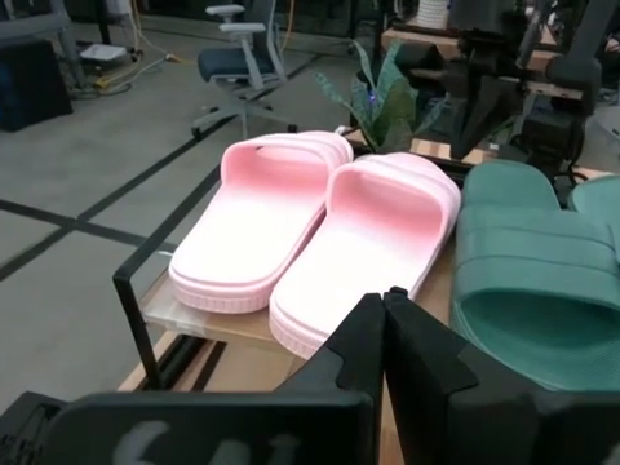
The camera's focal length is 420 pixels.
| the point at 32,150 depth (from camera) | 102 inches. |
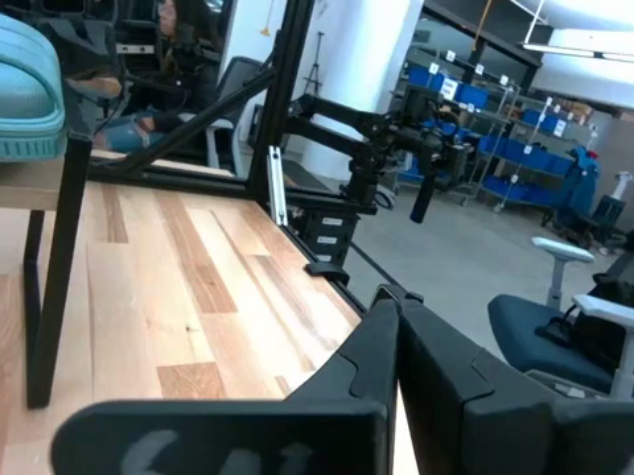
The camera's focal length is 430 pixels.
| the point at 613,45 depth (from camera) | 180 inches. |
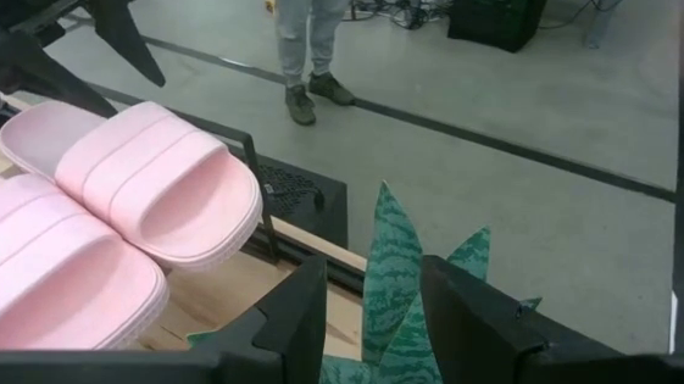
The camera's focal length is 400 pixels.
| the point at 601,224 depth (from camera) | 58 inches. |
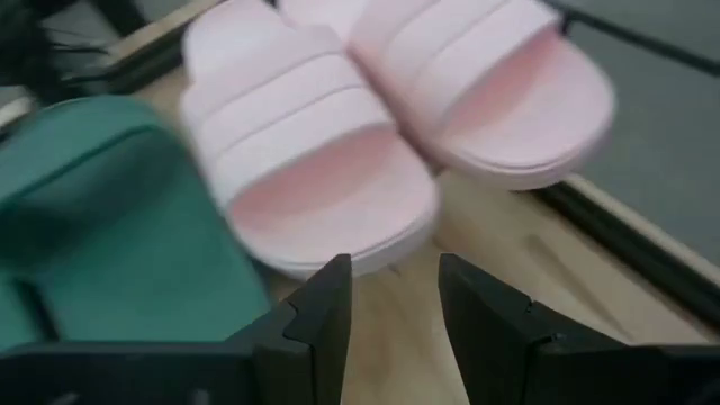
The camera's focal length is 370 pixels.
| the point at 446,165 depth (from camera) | 7 inches. |
